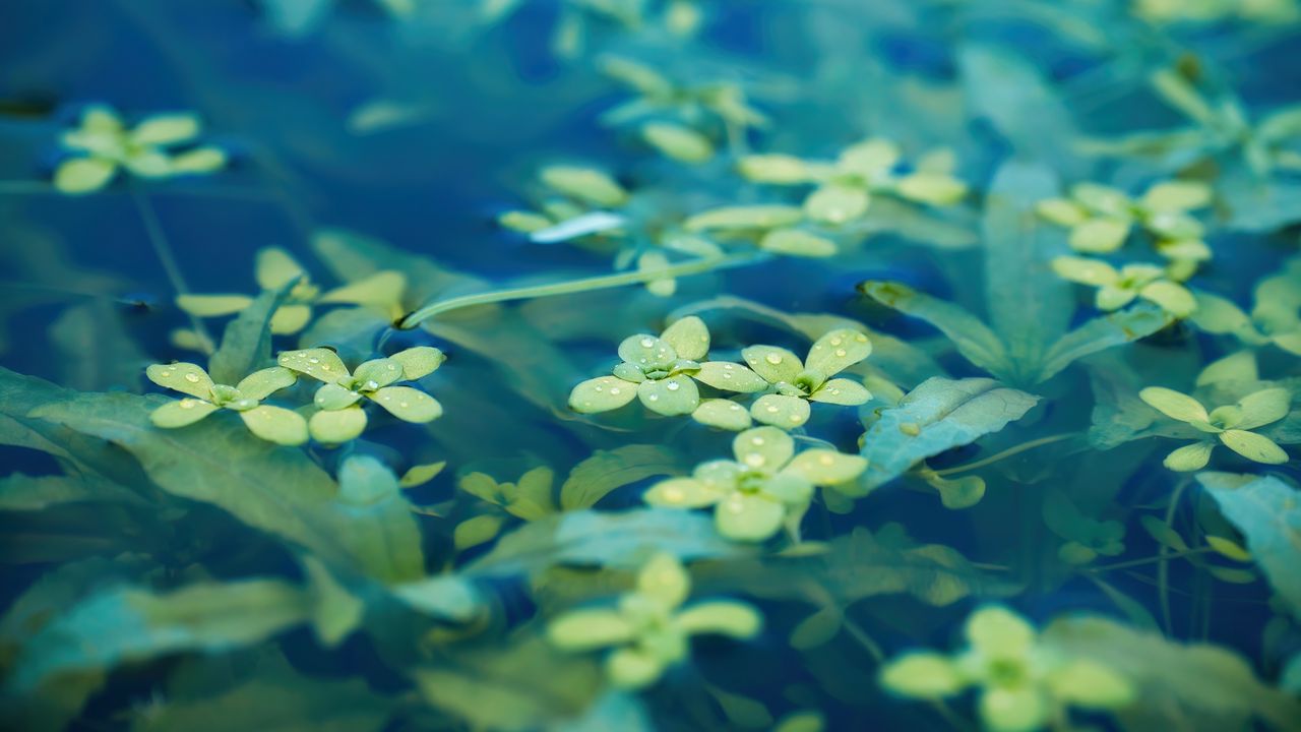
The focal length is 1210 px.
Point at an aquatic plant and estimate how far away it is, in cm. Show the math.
Position in the image: (651, 624)
Edge pixels: (552, 643), (749, 606)
Size in pixels = sqrt((749 - 552)**2 + (643 - 606)**2) = 200 px
Real size ~ 1.7 cm
Depth = focal length * real size / size in pixels = 1210 * 1.7 / 200 = 10.3 cm
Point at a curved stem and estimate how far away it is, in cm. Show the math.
Position in the image: (580, 284)
Edge pixels: (398, 323), (767, 255)
Size in pixels = sqrt((767 - 398)**2 + (323 - 255)**2) = 375 px
Real size ~ 4.2 cm
Depth = focal length * real size / size in pixels = 1210 * 4.2 / 375 = 13.6 cm
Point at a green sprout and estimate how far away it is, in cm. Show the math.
Position in the image: (859, 180)
Edge pixels: (742, 175), (966, 185)
Size in pixels = sqrt((966 - 742)**2 + (185 - 175)**2) = 224 px
Real size ~ 2.8 cm
Depth = focal length * real size / size in pixels = 1210 * 2.8 / 224 = 15.1 cm
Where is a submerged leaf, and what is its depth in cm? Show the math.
Position in the image: (937, 424)
Edge pixels: (864, 456), (1033, 394)
Size in pixels = sqrt((1033 - 864)**2 + (456 - 394)**2) = 180 px
Real size ~ 1.7 cm
Depth = focal length * real size / size in pixels = 1210 * 1.7 / 180 = 11.4 cm
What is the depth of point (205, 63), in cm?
16.9
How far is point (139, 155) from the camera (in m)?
0.15
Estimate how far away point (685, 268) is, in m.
0.14
